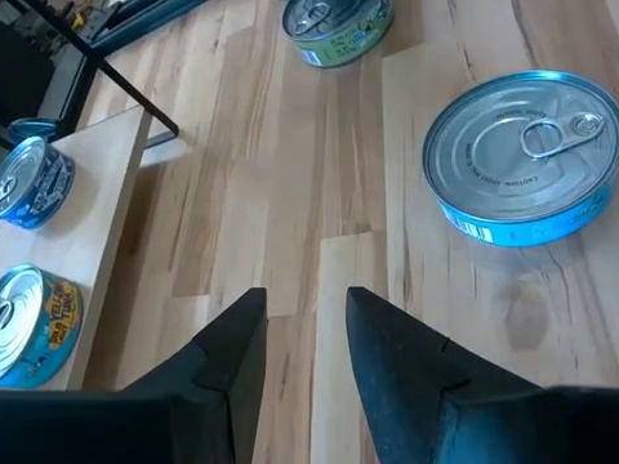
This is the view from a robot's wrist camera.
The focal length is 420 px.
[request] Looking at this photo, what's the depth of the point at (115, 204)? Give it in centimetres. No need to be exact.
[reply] 33
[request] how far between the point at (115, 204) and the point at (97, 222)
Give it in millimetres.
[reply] 21
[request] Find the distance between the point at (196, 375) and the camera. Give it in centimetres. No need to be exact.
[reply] 6
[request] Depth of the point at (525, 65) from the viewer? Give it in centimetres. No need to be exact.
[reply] 26
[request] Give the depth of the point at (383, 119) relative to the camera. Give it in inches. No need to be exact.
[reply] 12
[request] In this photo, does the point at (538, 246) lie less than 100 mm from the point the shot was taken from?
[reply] no
